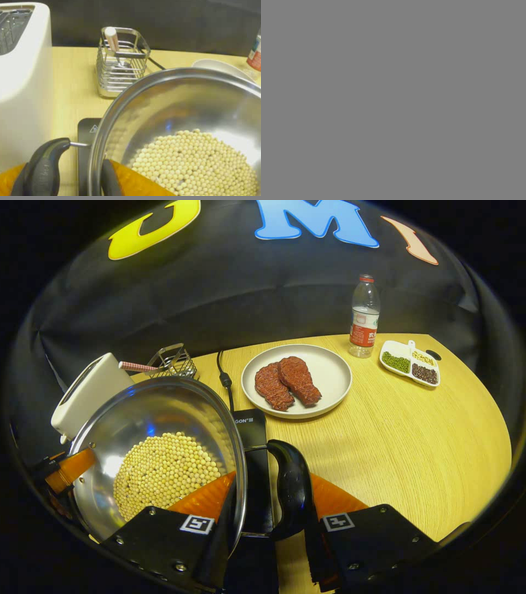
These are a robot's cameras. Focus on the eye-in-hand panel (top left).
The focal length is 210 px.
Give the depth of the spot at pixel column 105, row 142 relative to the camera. 156 mm.
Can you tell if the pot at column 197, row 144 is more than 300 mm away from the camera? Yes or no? No.
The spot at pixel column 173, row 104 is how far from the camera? 253 mm.
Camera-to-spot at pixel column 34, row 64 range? 141 mm.
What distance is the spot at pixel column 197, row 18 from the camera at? 500 mm.
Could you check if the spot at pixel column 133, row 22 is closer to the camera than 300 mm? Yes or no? No.
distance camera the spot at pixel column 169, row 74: 230 mm.
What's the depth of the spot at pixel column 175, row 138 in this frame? 257 mm.
